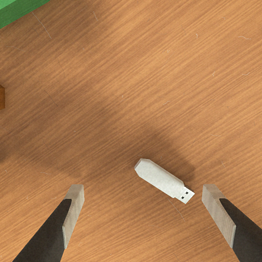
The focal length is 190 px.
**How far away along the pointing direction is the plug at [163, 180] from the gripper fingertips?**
13 millimetres.

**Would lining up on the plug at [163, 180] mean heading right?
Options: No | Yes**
Yes

